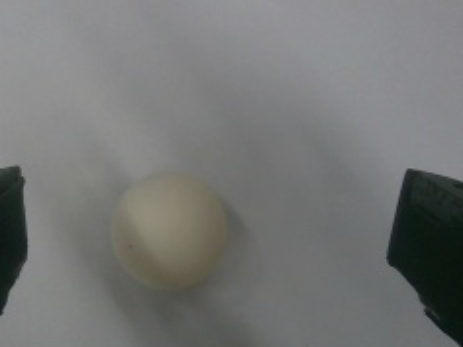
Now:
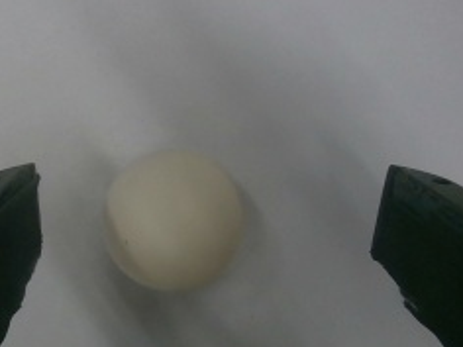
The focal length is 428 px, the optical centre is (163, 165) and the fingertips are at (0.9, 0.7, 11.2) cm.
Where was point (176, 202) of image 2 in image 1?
[170, 212]
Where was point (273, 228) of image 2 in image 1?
[260, 239]
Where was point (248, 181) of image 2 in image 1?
[234, 198]
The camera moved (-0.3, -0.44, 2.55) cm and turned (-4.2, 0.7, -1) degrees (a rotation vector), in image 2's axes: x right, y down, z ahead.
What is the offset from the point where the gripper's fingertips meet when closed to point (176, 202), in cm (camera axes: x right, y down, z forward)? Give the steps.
Match in image 1: (170, 212)
Lens distortion: small
Without the rotation = (170, 212) rotated by (4.2, -0.7, 1) degrees = (164, 181)
Parallax in y = 181 - 202 = -21 px
Pixels from centre = 181 - 165 = 16 px
Depth = (focal length * move down - pixels from centre * move ahead) / parallax = (428 * (-0.44) - 16 * 2.55) / (-21) = (-188.32 - 40.8) / (-21) = -229.12 / (-21) = 10.9 cm
Right of the camera = (x - centre x) * depth / focal length = (176 - 163) * 10.9 / 428 = 0.3 cm
Down from the camera = (y - centre y) * depth / focal length = (202 - 165) * 10.9 / 428 = 0.9 cm
Offset = (right, down, depth) - fingertips = (0.3, 0.9, 10.9) - (0.9, 0.7, 11.2) = (-0.6, 0.2, -0.3) cm
Between the fingers? yes
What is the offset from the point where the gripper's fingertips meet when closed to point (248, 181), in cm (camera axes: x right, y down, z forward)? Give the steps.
Match in image 1: (234, 198)
Lens distortion: small
Without the rotation = (234, 198) rotated by (4.2, -0.7, 1) degrees = (228, 168)
Parallax in x = 228 - 248 = -20 px
Pixels from centre = 228 - 163 = 65 px
Depth = (focal length * move right - pixels from centre * move ahead) / parallax = (428 * (-0.3) - 65 * 2.55) / (-20) = (-128.4 - 165.75) / (-20) = -294.15 / (-20) = 14.7 cm
Right of the camera = (x - centre x) * depth / focal length = (248 - 163) * 14.7 / 428 = 2.9 cm
Down from the camera = (y - centre y) * depth / focal length = (181 - 165) * 14.7 / 428 = 0.5 cm
Offset = (right, down, depth) - fingertips = (2.9, 0.5, 14.7) - (0.9, 0.7, 11.2) = (2.0, -0.2, 3.5) cm
Between the fingers? no
